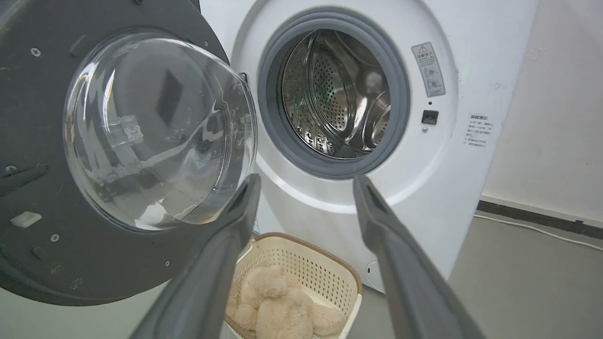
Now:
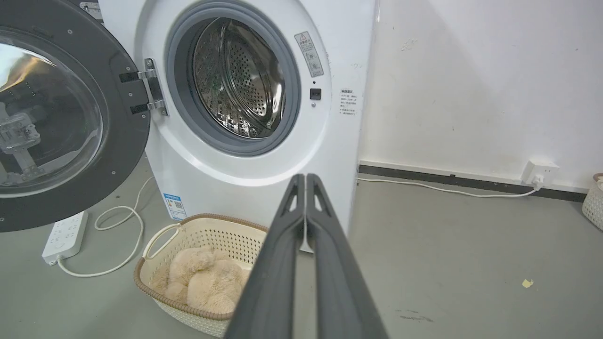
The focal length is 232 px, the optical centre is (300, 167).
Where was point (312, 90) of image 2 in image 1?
[425, 112]
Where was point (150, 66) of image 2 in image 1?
[244, 80]
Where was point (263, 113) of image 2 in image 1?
[342, 127]
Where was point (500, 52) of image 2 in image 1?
out of view
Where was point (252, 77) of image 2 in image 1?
[335, 90]
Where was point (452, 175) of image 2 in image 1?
[578, 221]
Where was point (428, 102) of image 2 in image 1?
[554, 126]
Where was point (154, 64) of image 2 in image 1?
[247, 78]
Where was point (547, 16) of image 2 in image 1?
out of view
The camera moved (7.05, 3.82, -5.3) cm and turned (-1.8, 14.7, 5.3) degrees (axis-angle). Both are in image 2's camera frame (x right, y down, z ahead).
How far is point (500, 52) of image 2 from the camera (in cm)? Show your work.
Same point in image 1: out of view, so can't triangulate
Depth ≈ 74.3 cm
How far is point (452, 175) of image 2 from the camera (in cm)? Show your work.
Same point in image 1: (578, 221)
Lens distortion: too large to triangulate
Depth ≈ 97.9 cm
